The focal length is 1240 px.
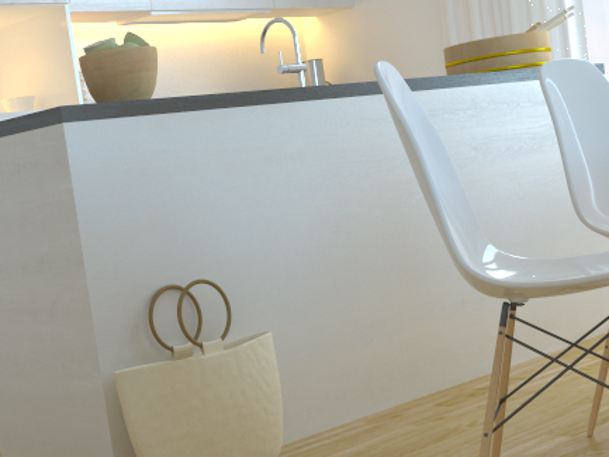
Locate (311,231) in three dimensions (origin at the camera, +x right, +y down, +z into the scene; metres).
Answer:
(0.02, 0.01, 3.46)

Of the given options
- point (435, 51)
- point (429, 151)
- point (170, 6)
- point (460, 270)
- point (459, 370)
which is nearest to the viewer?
point (460, 270)

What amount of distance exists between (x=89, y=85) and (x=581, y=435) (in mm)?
1499

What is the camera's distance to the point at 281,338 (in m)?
3.35

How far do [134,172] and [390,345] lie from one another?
104 centimetres

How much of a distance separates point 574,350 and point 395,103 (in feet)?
7.21

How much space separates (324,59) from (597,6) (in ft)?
5.30

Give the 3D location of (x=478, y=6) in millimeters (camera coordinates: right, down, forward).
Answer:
(828, -1061, 6091)

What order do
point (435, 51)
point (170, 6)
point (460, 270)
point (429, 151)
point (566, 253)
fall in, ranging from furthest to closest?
1. point (435, 51)
2. point (170, 6)
3. point (566, 253)
4. point (429, 151)
5. point (460, 270)

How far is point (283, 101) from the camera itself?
3.42m

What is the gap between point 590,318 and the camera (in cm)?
444

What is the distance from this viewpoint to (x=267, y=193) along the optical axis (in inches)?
132

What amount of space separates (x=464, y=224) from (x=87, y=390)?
1.03 meters

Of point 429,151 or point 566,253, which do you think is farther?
point 566,253

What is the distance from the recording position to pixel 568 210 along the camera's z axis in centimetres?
439

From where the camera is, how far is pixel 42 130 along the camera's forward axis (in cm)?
295

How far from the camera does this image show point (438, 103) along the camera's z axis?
3.91 m

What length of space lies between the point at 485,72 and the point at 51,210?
1704 mm

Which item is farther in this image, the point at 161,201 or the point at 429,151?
the point at 161,201

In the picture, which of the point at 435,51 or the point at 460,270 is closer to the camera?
the point at 460,270

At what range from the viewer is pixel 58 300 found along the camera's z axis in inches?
118

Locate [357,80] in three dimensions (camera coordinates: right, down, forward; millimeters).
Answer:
(282, -790, 6757)

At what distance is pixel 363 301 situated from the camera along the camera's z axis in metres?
3.60
